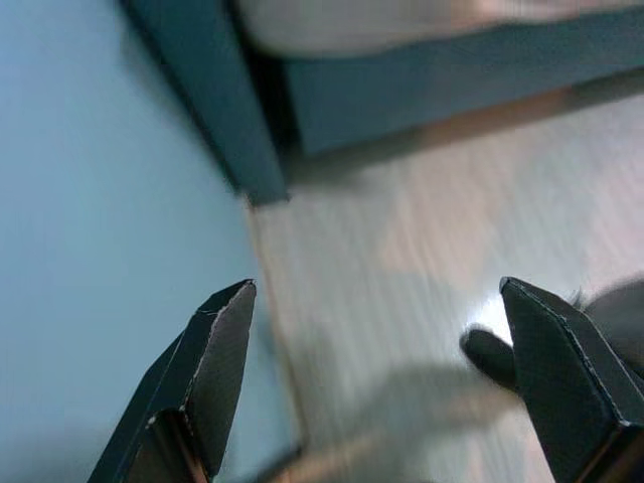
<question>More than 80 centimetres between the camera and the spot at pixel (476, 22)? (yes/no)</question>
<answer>no</answer>
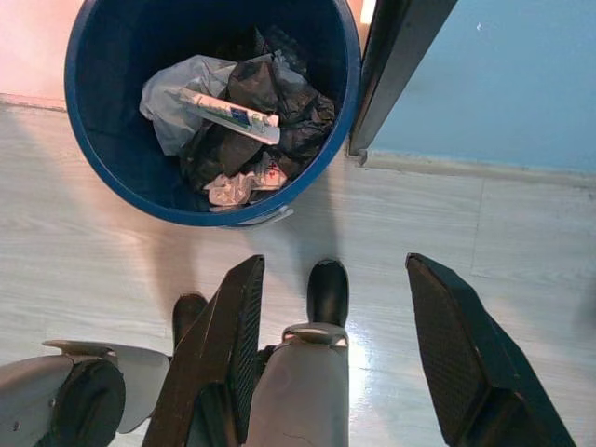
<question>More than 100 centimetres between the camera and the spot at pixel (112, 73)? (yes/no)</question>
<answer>no</answer>
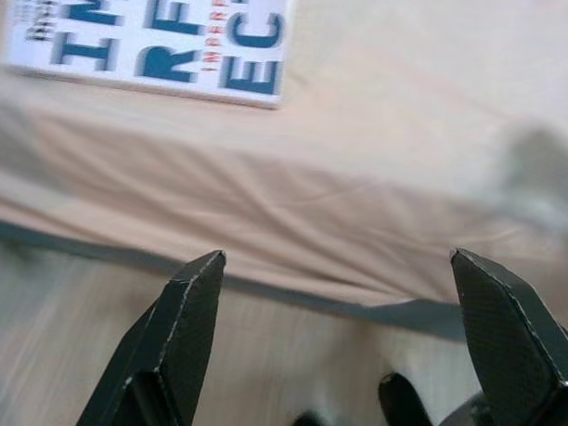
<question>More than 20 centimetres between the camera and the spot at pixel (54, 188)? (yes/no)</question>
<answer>yes</answer>
